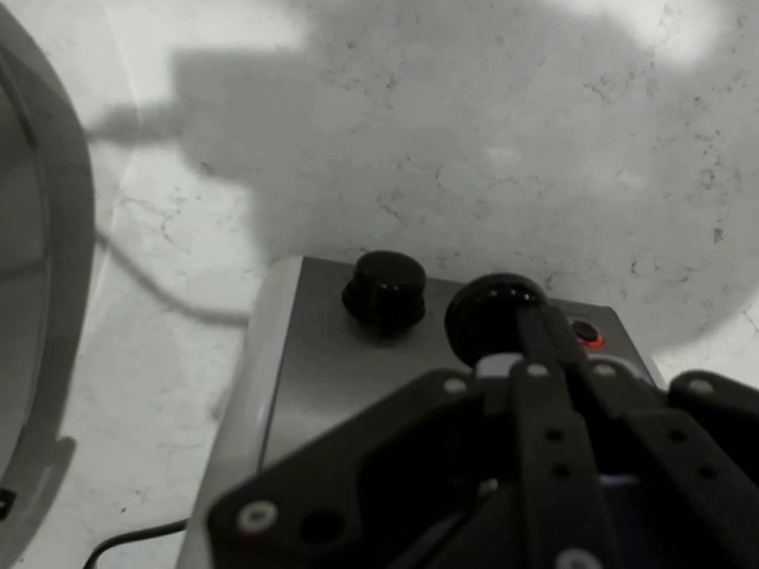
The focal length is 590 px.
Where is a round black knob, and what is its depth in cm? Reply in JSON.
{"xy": [381, 297], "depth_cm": 20.4}
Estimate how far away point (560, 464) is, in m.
0.09
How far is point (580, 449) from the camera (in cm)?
9.3
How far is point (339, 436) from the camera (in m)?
0.10
